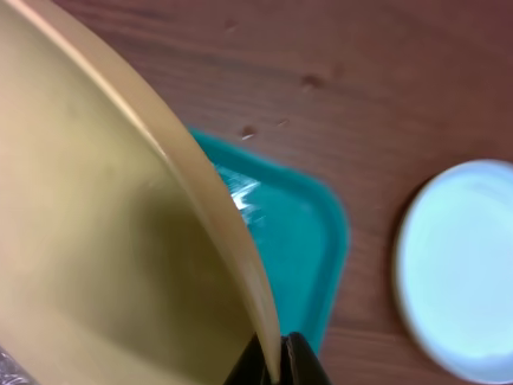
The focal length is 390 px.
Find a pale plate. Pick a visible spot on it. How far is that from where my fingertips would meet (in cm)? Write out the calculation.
Where the fingertips would meet: pixel (275, 352), depth ≈ 9.5 cm
Pale plate: pixel (491, 273), depth ≈ 34.9 cm
Ahead = object depth − fingertip depth = 34.9 − 9.5 = 25.4 cm
Right of the fingertips ≈ 19.7 cm
Down from the fingertips ≈ 2.1 cm
Straight-line distance = √(ahead² + right² + down²) = √(25.4² + 19.7² + 2.1²) = 32.2 cm
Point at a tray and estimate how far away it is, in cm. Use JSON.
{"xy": [292, 211], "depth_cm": 30.9}
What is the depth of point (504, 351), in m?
0.342
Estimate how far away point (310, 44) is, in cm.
33.3
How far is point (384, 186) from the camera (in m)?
0.336
